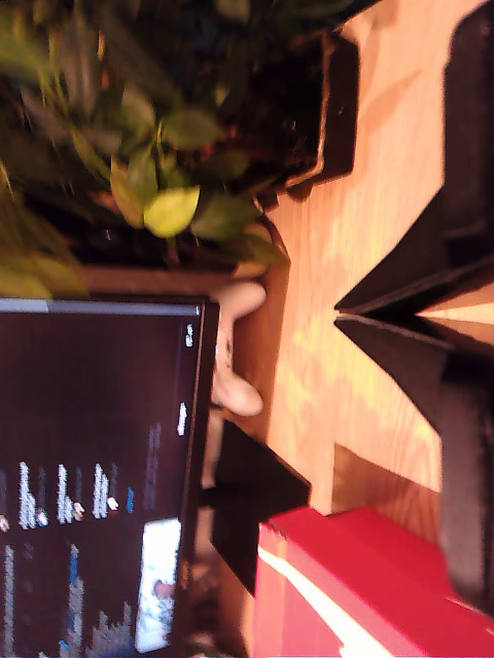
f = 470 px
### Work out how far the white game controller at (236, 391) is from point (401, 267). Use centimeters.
Roughly 48.3 cm

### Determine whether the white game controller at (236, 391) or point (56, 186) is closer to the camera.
Point (56, 186)

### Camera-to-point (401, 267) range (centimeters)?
Roughly 9.1 cm

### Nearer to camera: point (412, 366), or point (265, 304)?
Point (412, 366)

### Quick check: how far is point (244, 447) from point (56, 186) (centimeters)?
Roughly 37.1 cm

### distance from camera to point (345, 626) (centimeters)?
Roughly 29.3 cm

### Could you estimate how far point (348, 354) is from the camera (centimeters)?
Roughly 44.5 cm

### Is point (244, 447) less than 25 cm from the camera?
No

